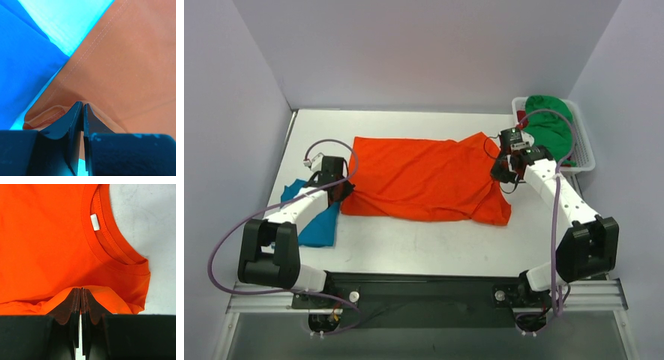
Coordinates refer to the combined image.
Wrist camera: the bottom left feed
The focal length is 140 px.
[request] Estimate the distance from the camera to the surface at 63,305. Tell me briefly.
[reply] It's 9.4 cm away.
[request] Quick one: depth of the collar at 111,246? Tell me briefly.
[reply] It's 26.2 cm away.
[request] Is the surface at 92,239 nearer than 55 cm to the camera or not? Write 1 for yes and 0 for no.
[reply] 1
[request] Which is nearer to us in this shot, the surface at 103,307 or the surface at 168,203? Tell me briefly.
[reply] It looks like the surface at 103,307 is nearer.
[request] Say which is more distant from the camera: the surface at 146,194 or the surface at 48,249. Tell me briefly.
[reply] The surface at 48,249 lies farther out.
